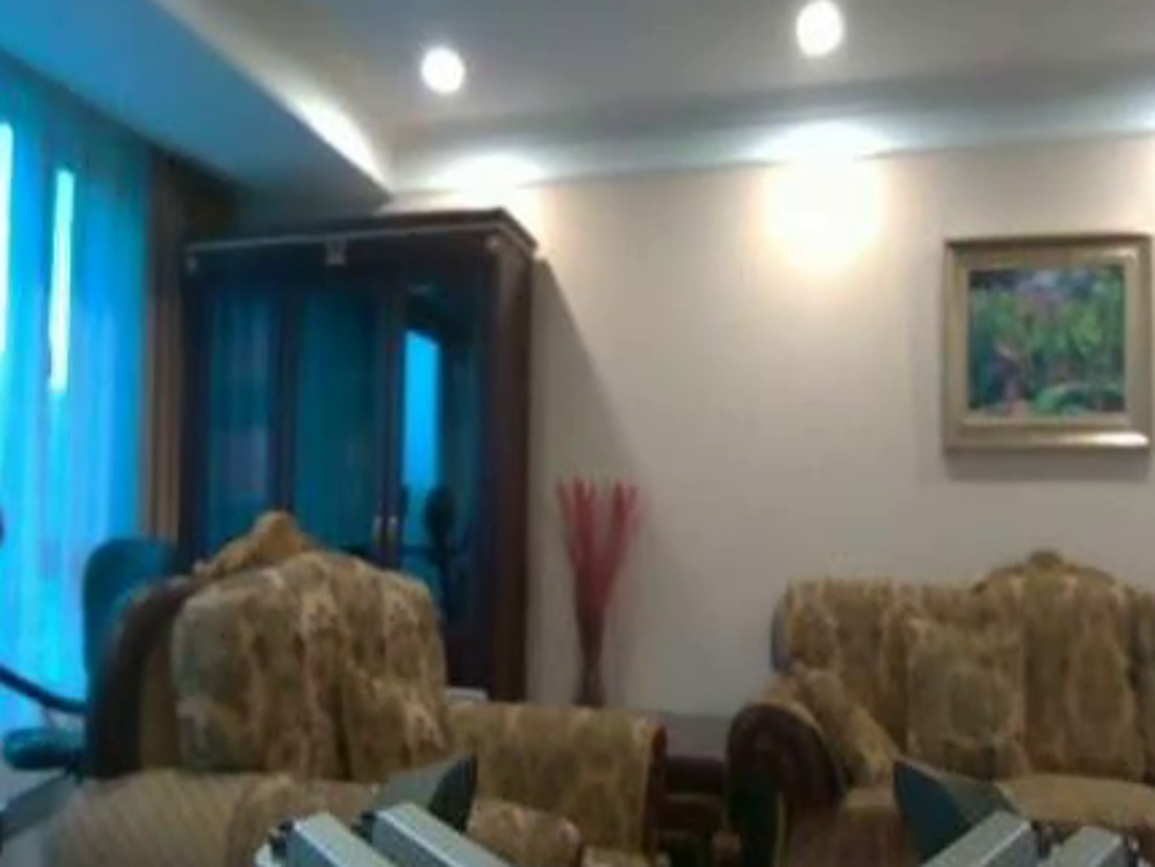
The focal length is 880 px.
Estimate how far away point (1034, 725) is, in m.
3.161
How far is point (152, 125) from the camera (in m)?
3.710
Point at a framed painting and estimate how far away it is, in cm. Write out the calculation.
Location: (1048, 344)
Edges: (943, 344), (1153, 344)
Span in pixels = 1153 - 943 = 210 px
Actual span ~ 80.3 cm
Depth = focal length * actual span / span in pixels = 880 * 80.3 / 210 = 336.5 cm
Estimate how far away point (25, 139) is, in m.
3.441
